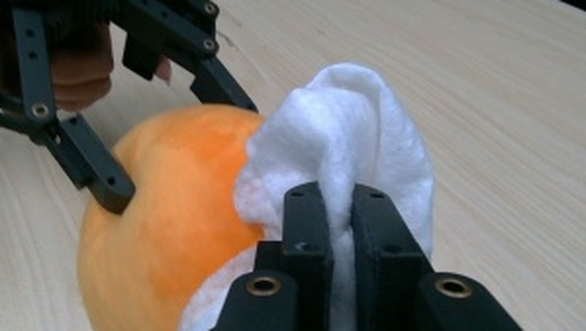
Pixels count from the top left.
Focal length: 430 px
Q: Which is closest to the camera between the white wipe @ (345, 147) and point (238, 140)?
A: white wipe @ (345, 147)
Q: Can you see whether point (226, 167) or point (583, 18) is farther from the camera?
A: point (583, 18)
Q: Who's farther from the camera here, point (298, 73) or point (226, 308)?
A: point (298, 73)
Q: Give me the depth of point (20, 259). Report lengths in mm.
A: 230
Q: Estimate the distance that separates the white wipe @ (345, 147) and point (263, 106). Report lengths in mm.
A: 231
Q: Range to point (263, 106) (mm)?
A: 329
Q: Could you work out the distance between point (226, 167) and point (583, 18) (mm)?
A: 470
